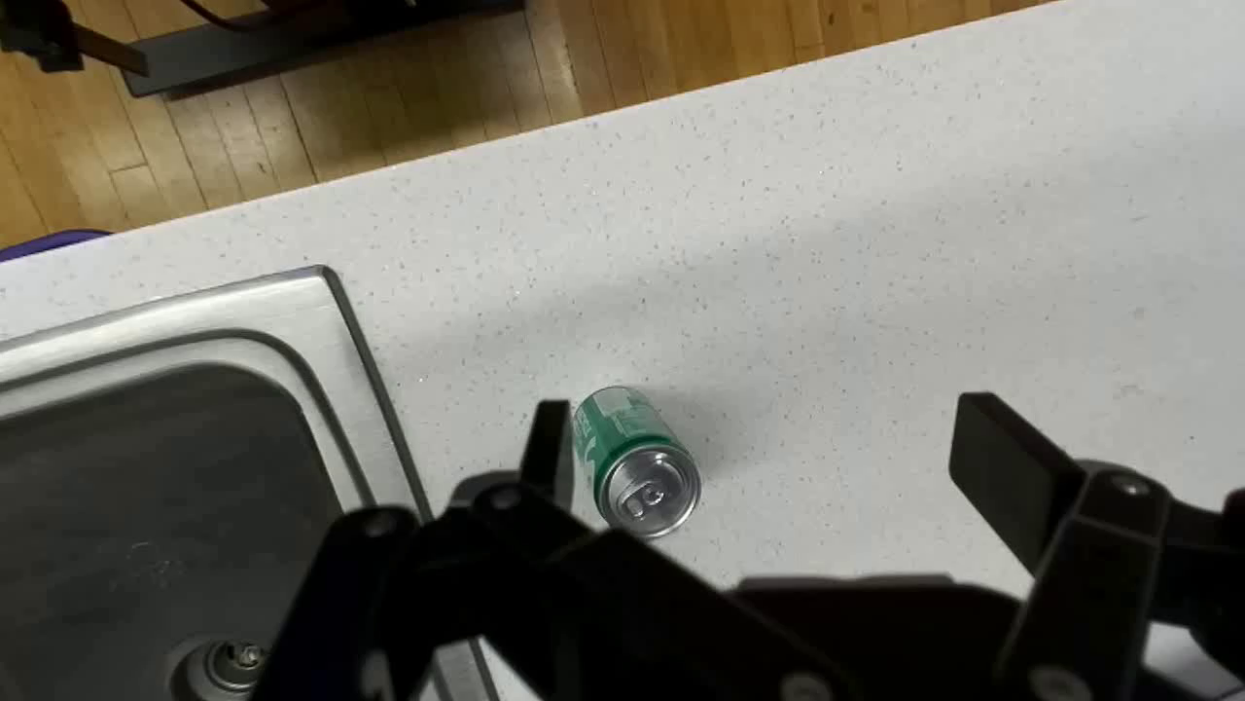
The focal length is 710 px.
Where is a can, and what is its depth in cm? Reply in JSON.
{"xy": [633, 456], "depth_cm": 36.4}
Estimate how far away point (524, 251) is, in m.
0.42
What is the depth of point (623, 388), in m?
0.45
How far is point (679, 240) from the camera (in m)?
0.44
